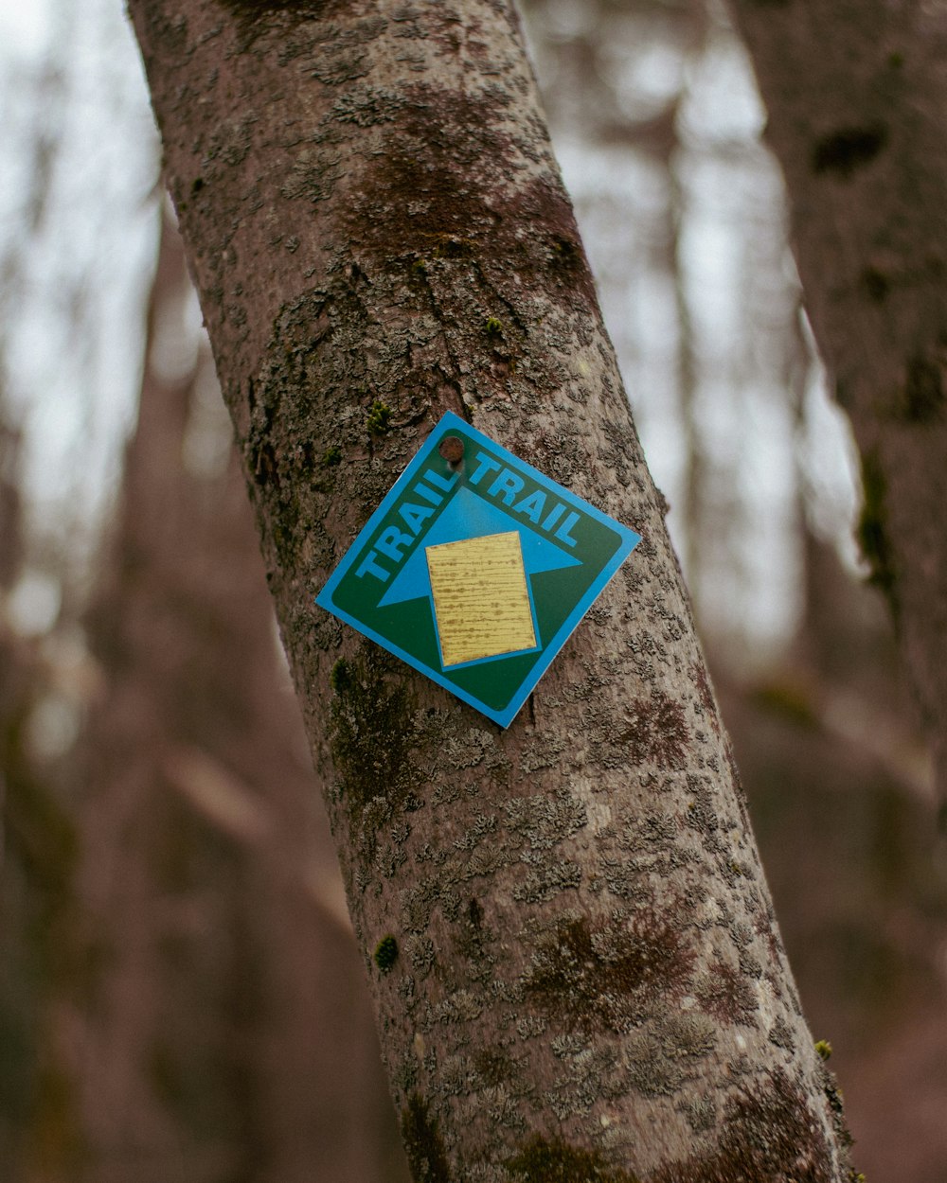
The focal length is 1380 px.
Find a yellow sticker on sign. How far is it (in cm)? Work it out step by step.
Pixel: (481, 597)
Opposite edges: (474, 538), (486, 657)
Apparent size = √((486 − 474)² + (657 − 538)²) = 120 px
Real size ≈ 5.2 cm
Distance from the camera = focal length × real size ÷ apparent size = 1380 × 5.2 ÷ 120 = 59.8 cm
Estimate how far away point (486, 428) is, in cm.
60.8
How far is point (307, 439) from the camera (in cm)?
63.2
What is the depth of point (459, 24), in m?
0.70
